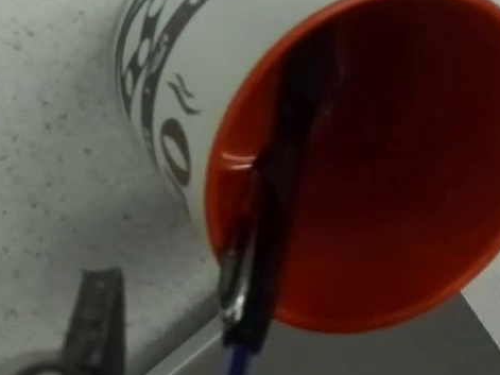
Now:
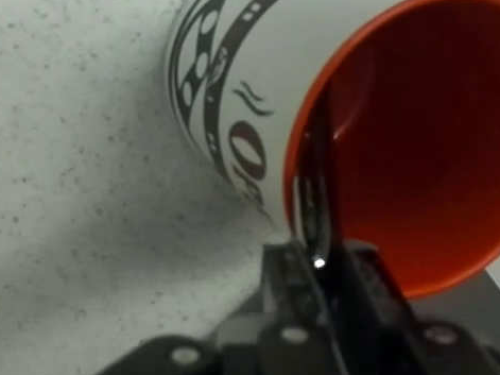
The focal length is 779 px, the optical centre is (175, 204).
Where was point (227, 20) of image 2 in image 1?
[173, 4]
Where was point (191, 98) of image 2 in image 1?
[132, 87]
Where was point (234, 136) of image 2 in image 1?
[165, 134]
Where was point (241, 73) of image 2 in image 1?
[176, 65]
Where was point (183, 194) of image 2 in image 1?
[128, 192]
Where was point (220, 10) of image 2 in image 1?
out of view
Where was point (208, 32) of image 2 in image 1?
[154, 16]
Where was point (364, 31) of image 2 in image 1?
[302, 24]
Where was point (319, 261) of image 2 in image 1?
moved
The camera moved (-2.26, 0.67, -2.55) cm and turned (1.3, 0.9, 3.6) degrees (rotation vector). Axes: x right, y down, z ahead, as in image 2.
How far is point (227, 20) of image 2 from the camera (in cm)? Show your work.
Match in image 1: (173, 4)
Lens distortion: small
Without the rotation = (173, 4) rotated by (-1.3, -0.9, -3.6) degrees = (149, 24)
Disparity in x = 149 - 227 = -78 px
Pixels from centre = 149 - 175 = -26 px
Depth = (focal length * move right - pixels from centre * move ahead) / disparity = (779 * (-2.26) - (-26) * (-2.55)) / (-78) = (-1760.54 - 66.3) / (-78) = -1826.84 / (-78) = 23.4 cm
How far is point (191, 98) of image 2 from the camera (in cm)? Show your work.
Match in image 1: (132, 87)
Lens distortion: small
Without the rotation = (132, 87) rotated by (-1.3, -0.9, -3.6) degrees = (113, 108)
Disparity in x = 113 - 191 = -78 px
Pixels from centre = 113 - 175 = -62 px
Depth = (focal length * move right - pixels from centre * move ahead) / disparity = (779 * (-2.26) - (-62) * (-2.55)) / (-78) = (-1760.54 - 158.1) / (-78) = -1918.64 / (-78) = 24.6 cm
